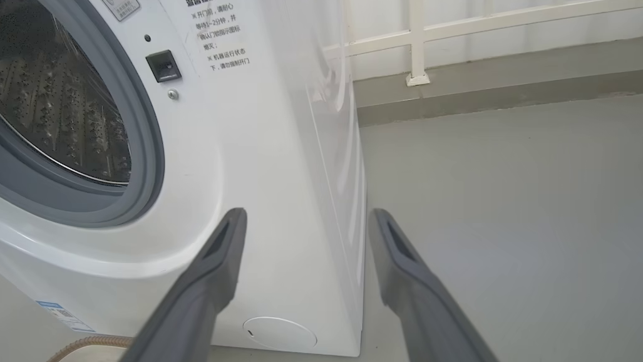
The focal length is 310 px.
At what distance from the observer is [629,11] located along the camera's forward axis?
848 mm

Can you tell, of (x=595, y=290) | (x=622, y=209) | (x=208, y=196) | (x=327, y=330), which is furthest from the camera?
(x=622, y=209)

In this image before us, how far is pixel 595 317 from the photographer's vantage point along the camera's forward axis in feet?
1.406

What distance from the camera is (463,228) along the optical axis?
59.1 cm

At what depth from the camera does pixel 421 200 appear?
2.184ft

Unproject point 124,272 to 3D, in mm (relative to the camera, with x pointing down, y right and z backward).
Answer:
(117, -250, -372)

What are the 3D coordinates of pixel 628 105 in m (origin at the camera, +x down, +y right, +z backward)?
(-0.186, 0.756, -0.778)

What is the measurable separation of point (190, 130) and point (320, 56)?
0.473ft

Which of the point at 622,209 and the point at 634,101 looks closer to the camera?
the point at 622,209

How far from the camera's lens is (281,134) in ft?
0.693

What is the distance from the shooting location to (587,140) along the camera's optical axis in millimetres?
711

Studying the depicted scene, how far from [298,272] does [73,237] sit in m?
0.297

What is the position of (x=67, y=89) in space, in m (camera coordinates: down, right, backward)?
(-0.153, -0.424, -0.464)

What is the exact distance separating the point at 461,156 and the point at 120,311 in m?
0.752

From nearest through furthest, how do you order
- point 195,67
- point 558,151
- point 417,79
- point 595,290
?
point 195,67 → point 595,290 → point 558,151 → point 417,79

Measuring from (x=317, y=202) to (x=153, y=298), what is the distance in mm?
294

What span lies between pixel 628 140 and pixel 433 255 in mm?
531

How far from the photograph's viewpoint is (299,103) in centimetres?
21.5

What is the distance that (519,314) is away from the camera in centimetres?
45.2

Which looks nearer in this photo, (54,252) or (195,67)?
(195,67)

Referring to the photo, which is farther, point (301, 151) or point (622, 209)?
point (622, 209)

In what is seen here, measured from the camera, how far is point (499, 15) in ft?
2.664

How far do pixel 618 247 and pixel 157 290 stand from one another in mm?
680
